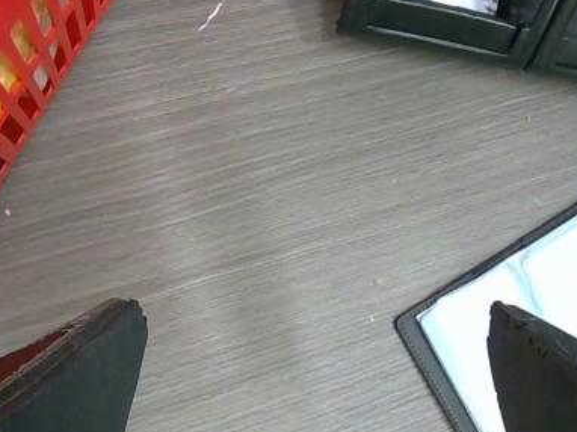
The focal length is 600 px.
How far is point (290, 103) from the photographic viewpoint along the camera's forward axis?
14.05 inches

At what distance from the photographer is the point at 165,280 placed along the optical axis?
33.0cm

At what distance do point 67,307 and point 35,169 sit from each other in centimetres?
7.6

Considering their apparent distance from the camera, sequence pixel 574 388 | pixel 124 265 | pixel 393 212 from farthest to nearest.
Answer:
pixel 393 212
pixel 124 265
pixel 574 388

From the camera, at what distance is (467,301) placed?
352mm

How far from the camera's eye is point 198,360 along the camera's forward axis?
0.33 metres

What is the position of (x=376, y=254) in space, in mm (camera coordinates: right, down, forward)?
(53, 23, 352)

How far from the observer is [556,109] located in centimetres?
38.8

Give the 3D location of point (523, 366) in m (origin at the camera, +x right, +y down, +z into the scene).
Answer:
(0.048, 0.031, 0.117)

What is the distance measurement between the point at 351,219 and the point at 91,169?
0.15m

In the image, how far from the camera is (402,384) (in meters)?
0.34

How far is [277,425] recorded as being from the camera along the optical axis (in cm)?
32.8

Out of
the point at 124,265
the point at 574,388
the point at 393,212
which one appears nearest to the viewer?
the point at 574,388

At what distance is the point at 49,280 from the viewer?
1.048 ft

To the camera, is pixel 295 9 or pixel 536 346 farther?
pixel 295 9

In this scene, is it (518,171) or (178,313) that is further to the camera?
(518,171)

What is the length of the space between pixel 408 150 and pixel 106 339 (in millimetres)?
275

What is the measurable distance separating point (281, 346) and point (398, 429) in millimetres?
85

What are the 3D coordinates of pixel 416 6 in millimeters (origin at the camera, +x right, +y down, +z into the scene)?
(71, -116, 331)

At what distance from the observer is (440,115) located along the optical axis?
37.3 centimetres

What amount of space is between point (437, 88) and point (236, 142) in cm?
13.3

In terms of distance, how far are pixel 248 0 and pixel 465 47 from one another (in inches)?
5.22

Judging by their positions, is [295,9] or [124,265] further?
[295,9]
